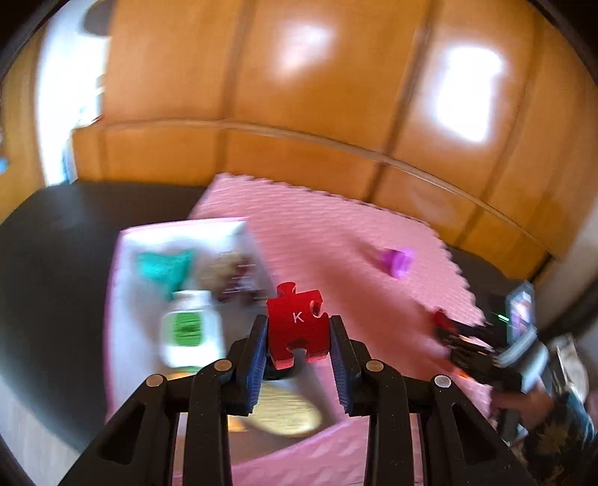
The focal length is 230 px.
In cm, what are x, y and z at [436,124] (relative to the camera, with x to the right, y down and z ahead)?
(33.8, -33.1, 40.9)

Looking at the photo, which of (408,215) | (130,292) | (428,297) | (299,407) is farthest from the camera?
(408,215)

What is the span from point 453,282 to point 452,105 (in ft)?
1.41

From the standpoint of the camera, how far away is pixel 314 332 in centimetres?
11.1

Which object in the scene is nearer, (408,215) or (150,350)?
(150,350)

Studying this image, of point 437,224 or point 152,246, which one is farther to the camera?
point 437,224

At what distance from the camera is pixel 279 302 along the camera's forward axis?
4.83 inches

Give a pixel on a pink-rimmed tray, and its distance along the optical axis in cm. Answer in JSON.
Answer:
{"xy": [116, 299], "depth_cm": 19.2}

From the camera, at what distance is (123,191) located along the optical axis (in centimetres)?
43.9

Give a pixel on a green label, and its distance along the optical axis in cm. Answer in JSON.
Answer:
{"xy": [189, 329], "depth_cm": 17.9}

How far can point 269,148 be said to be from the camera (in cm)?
47.7

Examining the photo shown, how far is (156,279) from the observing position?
234 millimetres

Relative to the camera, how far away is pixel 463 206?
55.6 cm

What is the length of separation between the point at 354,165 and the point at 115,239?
0.54 m

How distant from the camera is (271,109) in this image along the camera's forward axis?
0.41m

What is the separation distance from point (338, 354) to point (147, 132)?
2.045 feet

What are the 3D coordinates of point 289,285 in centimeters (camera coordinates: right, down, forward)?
(-0.4, 1.4, 13.4)

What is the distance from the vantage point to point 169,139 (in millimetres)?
438

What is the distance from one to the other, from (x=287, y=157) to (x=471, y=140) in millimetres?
499

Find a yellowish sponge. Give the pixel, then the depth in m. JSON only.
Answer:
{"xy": [284, 411], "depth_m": 0.162}
